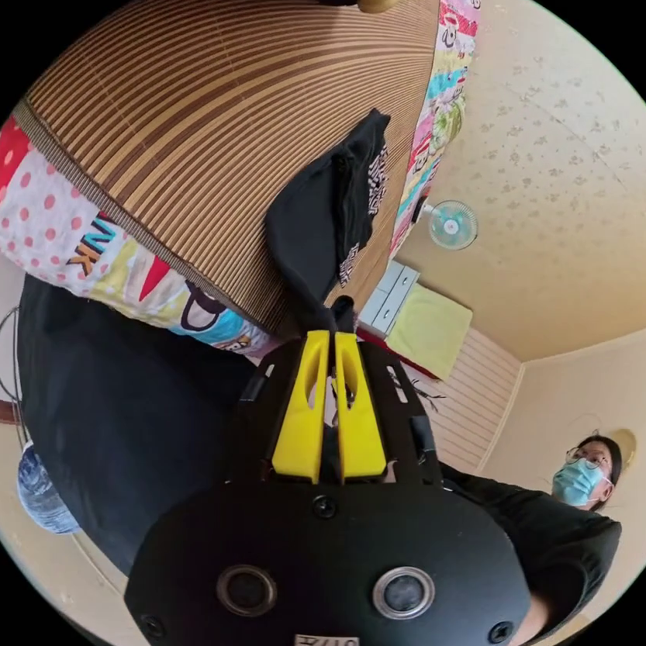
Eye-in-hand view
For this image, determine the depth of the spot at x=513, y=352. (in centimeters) Estimated at 267.3cm.
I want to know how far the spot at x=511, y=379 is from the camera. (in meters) It's roughly 2.590m from the lens.
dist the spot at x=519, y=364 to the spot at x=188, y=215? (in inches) Around 166.1in, point to point.
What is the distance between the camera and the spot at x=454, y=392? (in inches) Looks like 104.6in.
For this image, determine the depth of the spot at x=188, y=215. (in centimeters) Its depth is about 19.9cm.
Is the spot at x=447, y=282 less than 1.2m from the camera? no
